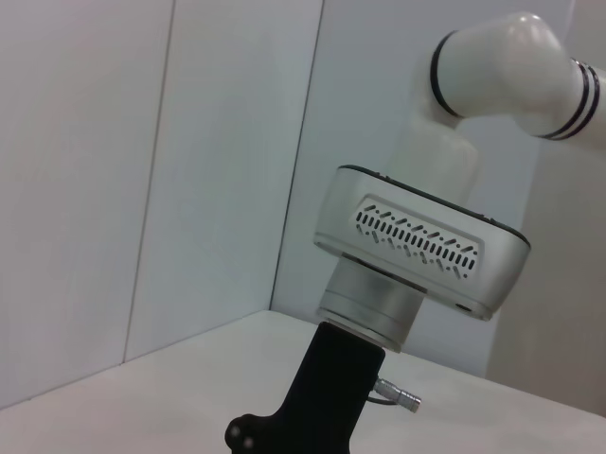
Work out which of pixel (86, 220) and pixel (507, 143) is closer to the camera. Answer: pixel (86, 220)
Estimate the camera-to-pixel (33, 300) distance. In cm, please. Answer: about 55.4 centimetres
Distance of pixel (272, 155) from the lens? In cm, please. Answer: about 94.9 centimetres
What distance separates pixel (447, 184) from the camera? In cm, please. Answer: about 40.6 centimetres
